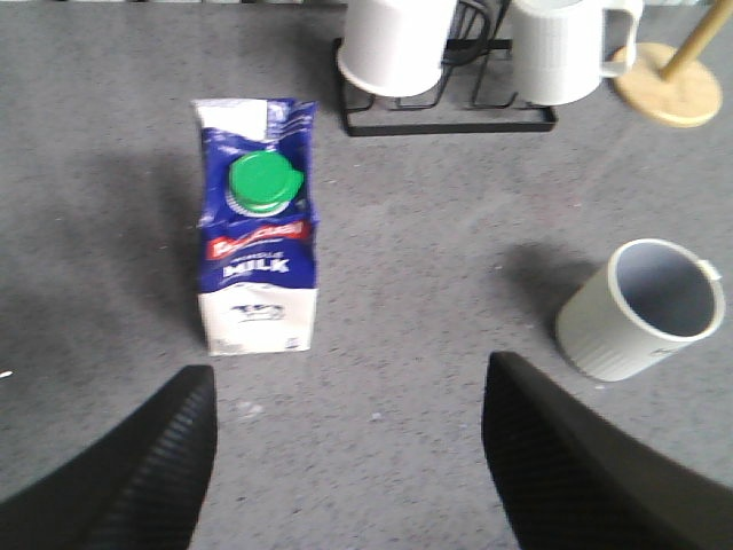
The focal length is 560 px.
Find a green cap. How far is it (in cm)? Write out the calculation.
Location: (263, 178)
Endpoints: (239, 204), (285, 158)
Apparent span = √((285 − 239)² + (204 − 158)²) = 65 px
Actual span ≈ 3.3 cm
Distance = focal length × actual span ÷ apparent span = 560 × 3.3 ÷ 65 = 28.4 cm
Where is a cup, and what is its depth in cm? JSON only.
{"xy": [655, 300], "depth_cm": 45.8}
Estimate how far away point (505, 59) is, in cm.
66.2
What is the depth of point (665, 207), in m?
0.58
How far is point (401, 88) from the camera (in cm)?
49.8
